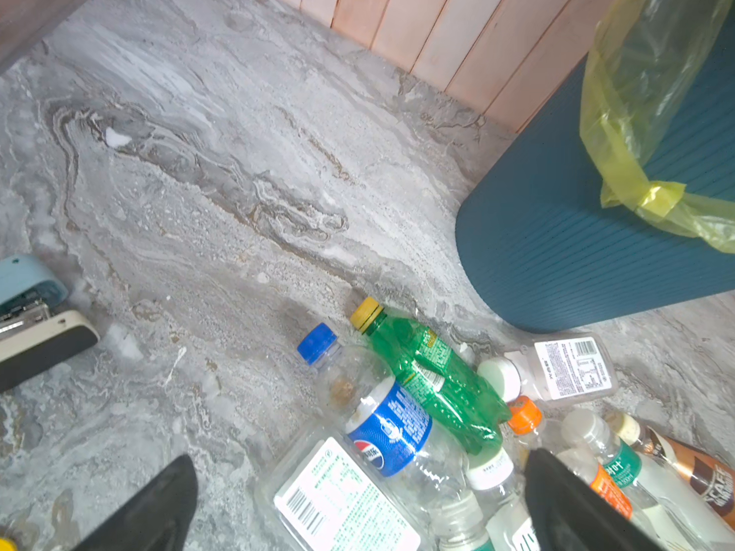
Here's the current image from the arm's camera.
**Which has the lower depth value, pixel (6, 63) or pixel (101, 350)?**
pixel (101, 350)

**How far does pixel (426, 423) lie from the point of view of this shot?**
around 25.2 cm

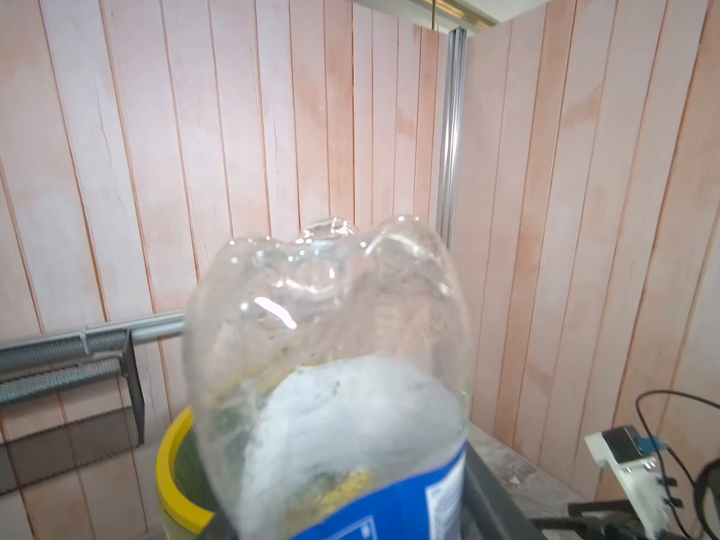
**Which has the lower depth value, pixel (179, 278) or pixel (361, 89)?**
pixel (179, 278)

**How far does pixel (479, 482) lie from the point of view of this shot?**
around 7.0 cm

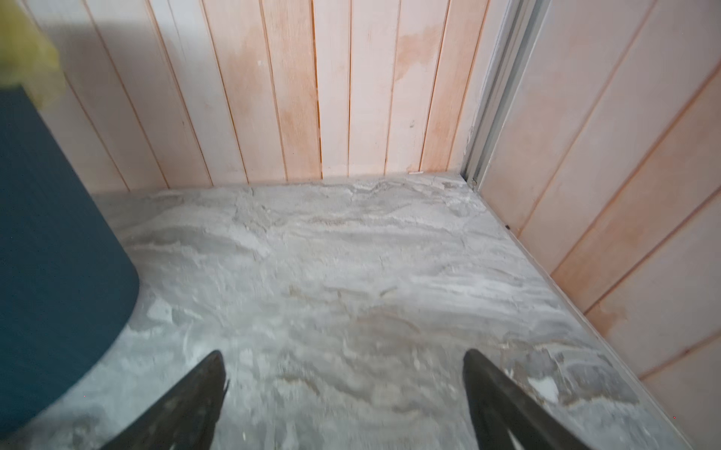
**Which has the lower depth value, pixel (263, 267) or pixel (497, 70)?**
pixel (263, 267)

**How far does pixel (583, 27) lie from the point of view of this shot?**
around 28.3 cm

